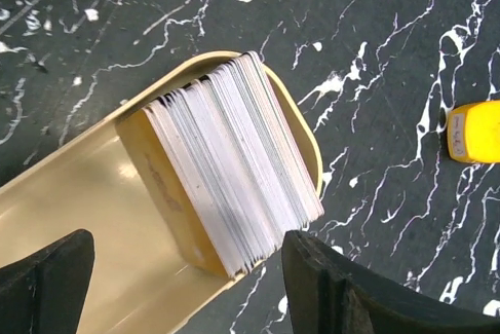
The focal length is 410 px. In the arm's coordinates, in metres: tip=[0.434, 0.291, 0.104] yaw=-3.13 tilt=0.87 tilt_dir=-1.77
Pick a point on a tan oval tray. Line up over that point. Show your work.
Tan oval tray: pixel (145, 292)
Spot straight below the gripper: (156, 215)
Offset right in the picture: about -0.005 m
Offset up in the picture: about -0.043 m
Picture right, in the arm's axes = (cos(yaw), sin(yaw)) = (cos(-3.13), sin(-3.13)) = (-1.000, -0.012)
Picture up, in the arm's axes = (-sin(yaw), cos(yaw)) = (0.012, -1.000)
Move = offset right * picture right + offset up * picture up = -0.005 * (-1.000, -0.012) + (-0.043) * (0.012, -1.000) = (0.004, 0.043) m
Goal = tip + move = (0.434, 0.291) + (0.004, 0.043) = (0.438, 0.334) m
Length of the move = sqrt(0.004^2 + 0.043^2) = 0.043 m
Lined up before moving (within 0.02 m)? 0.043 >= 0.02, so no
